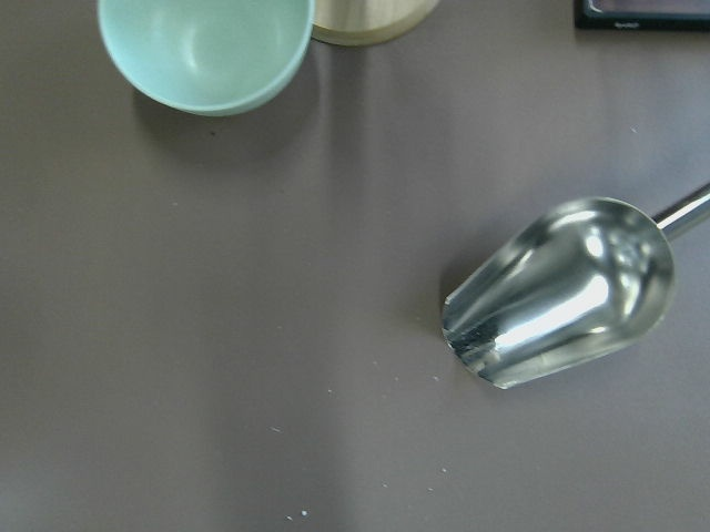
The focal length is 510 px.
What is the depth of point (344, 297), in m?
0.36
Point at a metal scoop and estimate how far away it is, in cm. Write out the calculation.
Position in the image: (560, 292)
Edge pixels: (443, 331), (670, 246)
Span in pixels = sqrt((670 - 443)^2 + (331 - 246)^2) = 242 px
Real span ≈ 15.0 cm
Distance from the camera = focal length * real span / span in pixels = 510 * 15.0 / 242 = 31.6 cm
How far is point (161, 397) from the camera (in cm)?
36.4
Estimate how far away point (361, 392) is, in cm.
36.0
